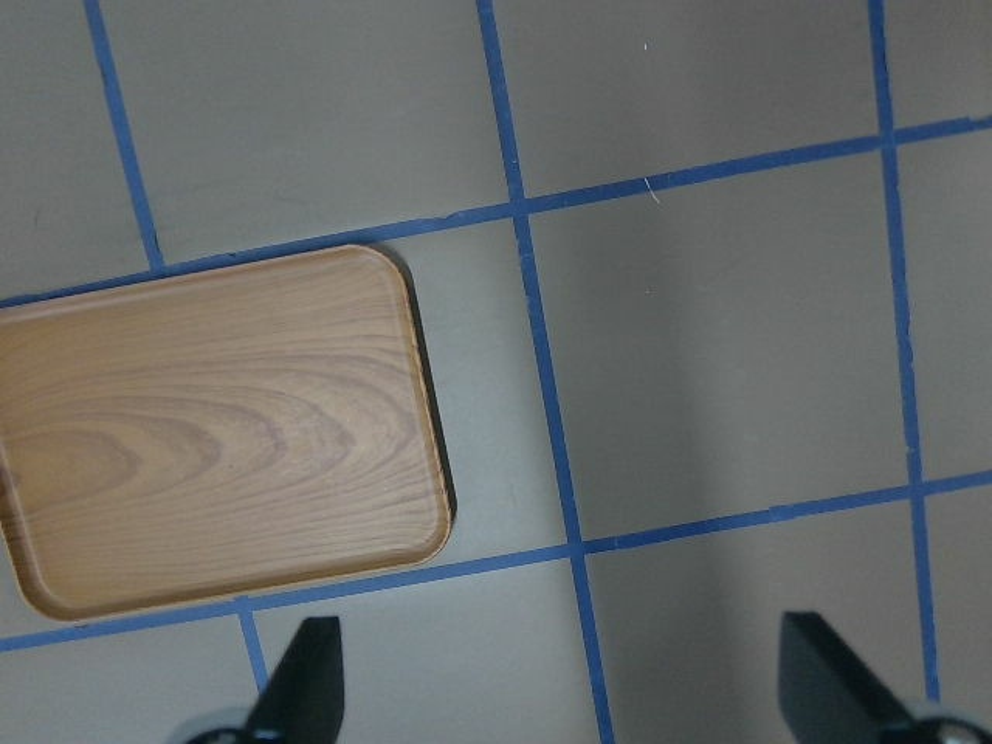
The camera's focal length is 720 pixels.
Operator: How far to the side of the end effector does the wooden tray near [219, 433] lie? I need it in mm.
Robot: 206 millimeters left
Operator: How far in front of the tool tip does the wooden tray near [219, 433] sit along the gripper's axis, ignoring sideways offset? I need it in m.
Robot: 0.333 meters
